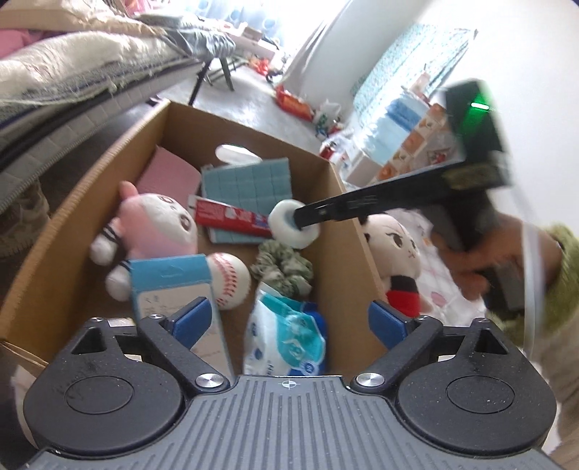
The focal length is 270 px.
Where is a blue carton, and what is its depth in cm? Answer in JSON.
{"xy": [170, 286], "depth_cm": 19.2}
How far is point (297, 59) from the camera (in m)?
2.244
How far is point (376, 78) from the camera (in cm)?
199.6
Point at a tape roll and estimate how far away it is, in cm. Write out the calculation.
Position in the image: (290, 226)
Opposite edges: (276, 204), (307, 246)
Apparent size = √((307 − 276)² + (246 − 204)²) = 52 px
True size ≈ 4.6 cm
Distance from the camera = focal length × true size ÷ apparent size = 270 × 4.6 ÷ 52 = 23.9 cm
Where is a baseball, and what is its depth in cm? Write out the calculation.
Position in the image: (230, 286)
Opposite edges: (225, 252), (237, 306)
Apparent size = √((237 − 225)² + (306 − 252)²) = 55 px
True size ≈ 5.3 cm
Distance from the camera = focal length × true size ÷ apparent size = 270 × 5.3 ÷ 55 = 26.0 cm
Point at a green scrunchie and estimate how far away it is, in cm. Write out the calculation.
Position in the image: (282, 268)
Opposite edges: (258, 253), (312, 286)
Apparent size = √((312 − 258)² + (286 − 253)²) = 63 px
True size ≈ 7.8 cm
Distance from the camera = focal length × true size ÷ apparent size = 270 × 7.8 ÷ 63 = 33.4 cm
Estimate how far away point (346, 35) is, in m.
2.008
